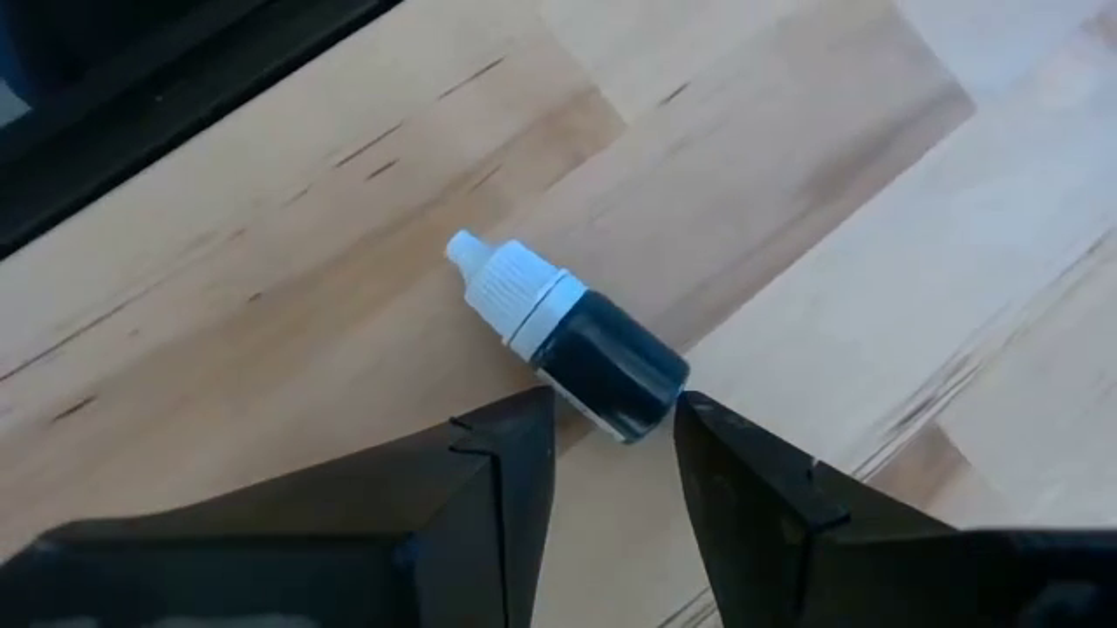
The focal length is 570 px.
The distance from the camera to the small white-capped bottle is 9.0 cm.
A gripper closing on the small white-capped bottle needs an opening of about 1.5 cm.
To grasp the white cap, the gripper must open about 1.3 cm.
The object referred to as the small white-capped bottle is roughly 4.9 cm long.
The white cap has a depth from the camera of 9.0 cm.
